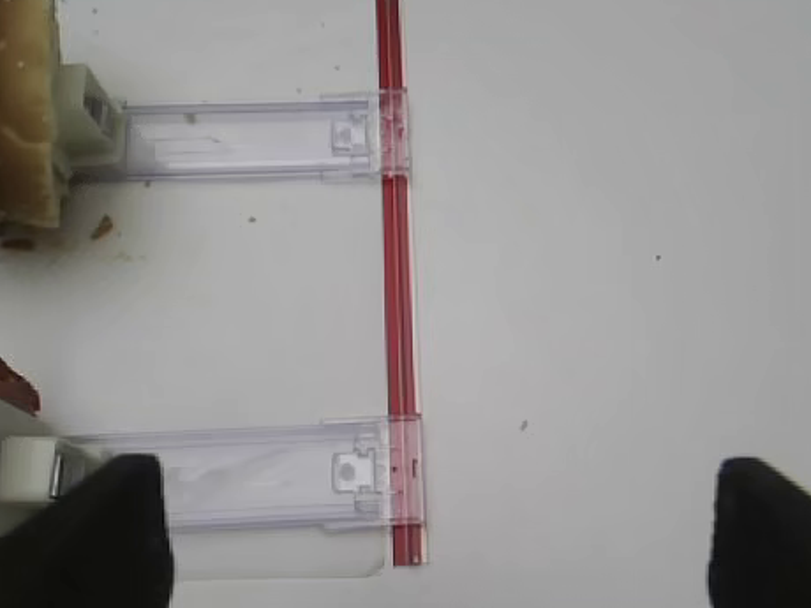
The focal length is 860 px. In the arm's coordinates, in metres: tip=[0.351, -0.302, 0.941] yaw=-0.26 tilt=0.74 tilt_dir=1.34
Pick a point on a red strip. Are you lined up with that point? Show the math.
Red strip: at (408, 536)
Spot straight below the gripper: (450, 575)
Offset right in the image ≈ -0.015 m
Offset up in the image ≈ 0.013 m
Image right, in the arm's axes = (cos(yaw), sin(yaw)) = (cos(-0.26), sin(-0.26)) = (0.966, -0.257)
Image up, in the arm's axes = (-sin(yaw), cos(yaw)) = (0.257, 0.966)
Move = offset right * image right + offset up * image up = -0.015 * (0.966, -0.257) + 0.013 * (0.257, 0.966) = (-0.011, 0.016) m
New position = tip + move = (0.351, -0.302) + (-0.011, 0.016) = (0.340, -0.286) m
Length of the move = sqrt((-0.011)^2 + 0.016^2) = 0.019 m
Lined up (within 0.02 m)? 0.019 < 0.02, so yes
